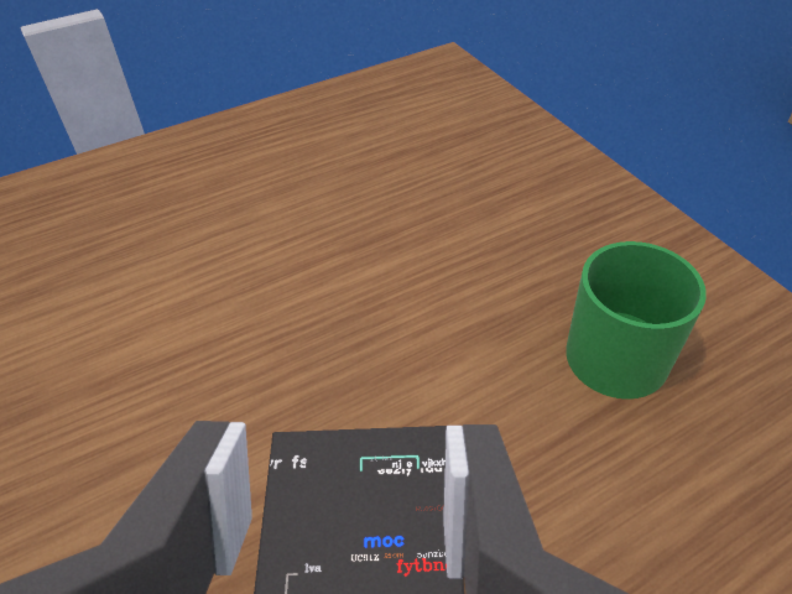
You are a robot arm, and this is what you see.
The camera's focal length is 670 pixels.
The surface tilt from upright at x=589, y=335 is 1 degree.
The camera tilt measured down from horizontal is 47 degrees.
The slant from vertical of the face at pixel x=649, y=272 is 1 degree.
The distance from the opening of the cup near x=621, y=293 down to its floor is 0.046 metres.
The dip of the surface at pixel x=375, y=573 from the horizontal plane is 0 degrees.
